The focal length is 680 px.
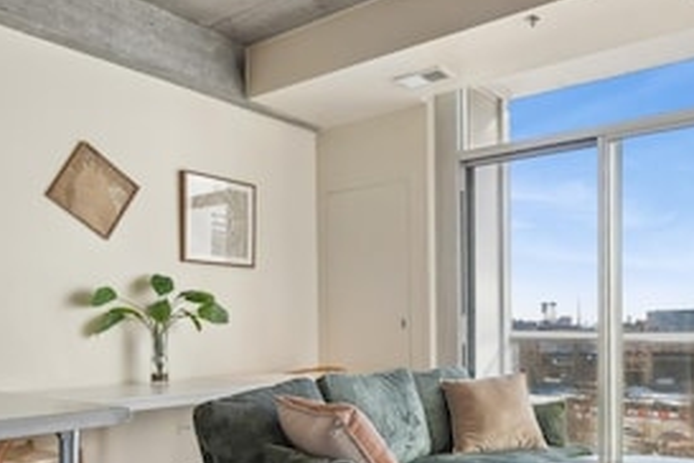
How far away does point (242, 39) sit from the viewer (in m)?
5.09

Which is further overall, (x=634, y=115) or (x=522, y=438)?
(x=634, y=115)

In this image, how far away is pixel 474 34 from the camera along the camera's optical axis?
158 inches

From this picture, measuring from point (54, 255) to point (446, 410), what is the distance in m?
2.37

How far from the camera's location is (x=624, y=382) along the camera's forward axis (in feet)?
13.5

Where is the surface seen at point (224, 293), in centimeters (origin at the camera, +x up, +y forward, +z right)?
(-47, 491, -85)

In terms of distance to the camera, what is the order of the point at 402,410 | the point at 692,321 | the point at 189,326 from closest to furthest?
the point at 402,410
the point at 692,321
the point at 189,326

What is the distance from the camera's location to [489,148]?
16.1 feet

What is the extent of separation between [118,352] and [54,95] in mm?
1527

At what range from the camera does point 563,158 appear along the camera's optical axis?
4.68 meters

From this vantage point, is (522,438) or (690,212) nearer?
(522,438)

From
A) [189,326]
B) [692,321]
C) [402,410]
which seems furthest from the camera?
[189,326]

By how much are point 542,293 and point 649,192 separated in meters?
0.98

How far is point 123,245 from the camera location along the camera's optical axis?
4352 millimetres

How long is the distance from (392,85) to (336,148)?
3.18 ft

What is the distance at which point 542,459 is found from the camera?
309 cm

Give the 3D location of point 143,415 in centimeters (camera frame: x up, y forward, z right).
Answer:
(-118, 425, -126)

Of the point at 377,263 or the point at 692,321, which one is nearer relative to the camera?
the point at 692,321

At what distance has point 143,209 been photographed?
449cm

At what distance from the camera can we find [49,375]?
389cm

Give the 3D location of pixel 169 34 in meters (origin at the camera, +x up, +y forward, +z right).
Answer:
(1.22, 4.69, -1.12)

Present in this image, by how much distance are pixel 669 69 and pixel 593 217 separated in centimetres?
98

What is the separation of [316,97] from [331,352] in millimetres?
1960
